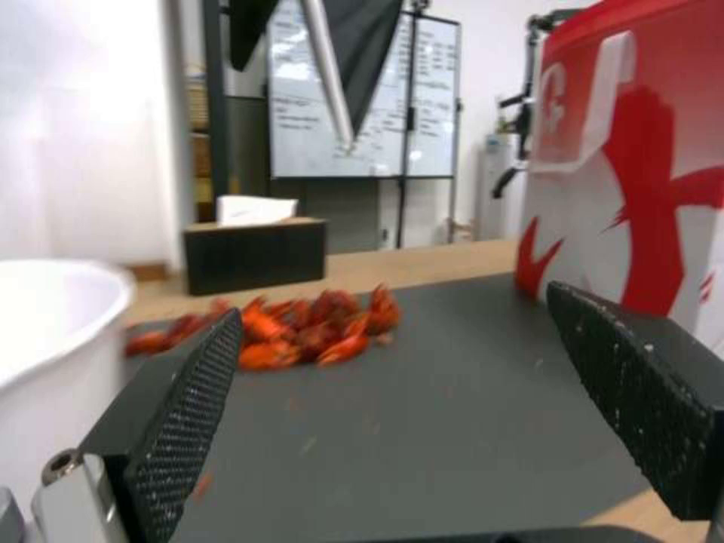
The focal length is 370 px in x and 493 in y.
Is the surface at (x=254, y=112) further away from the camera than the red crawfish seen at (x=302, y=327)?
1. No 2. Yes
2.
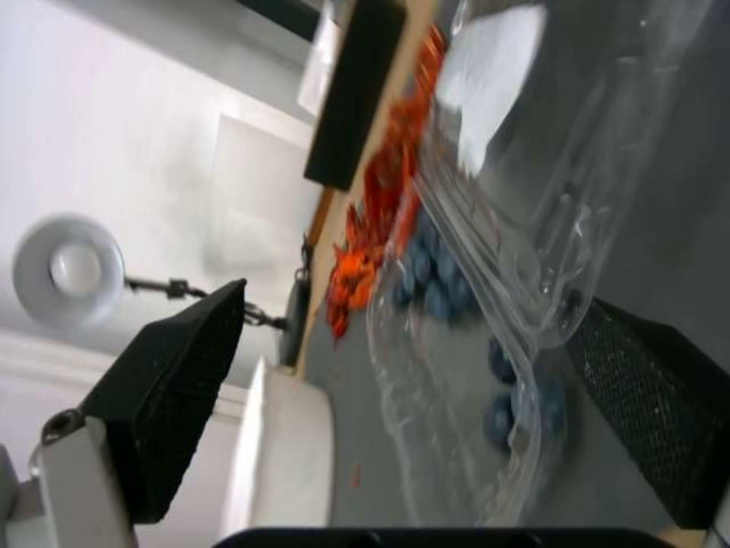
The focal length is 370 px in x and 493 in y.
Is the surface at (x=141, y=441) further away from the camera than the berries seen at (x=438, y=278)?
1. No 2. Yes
1.
